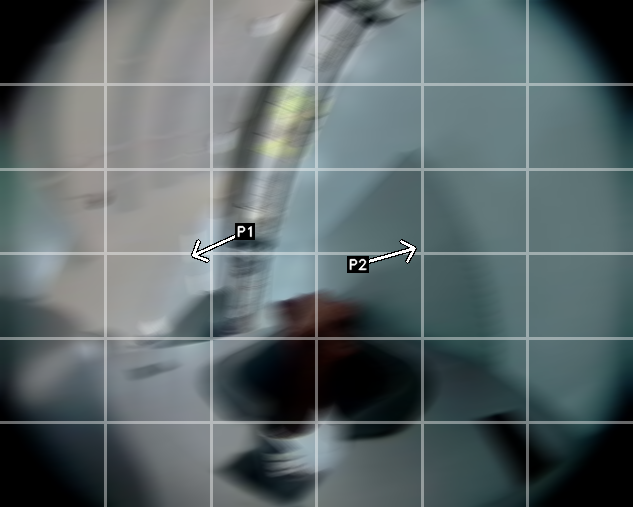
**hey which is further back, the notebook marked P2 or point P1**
point P1

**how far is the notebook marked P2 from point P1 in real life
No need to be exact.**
614 centimeters

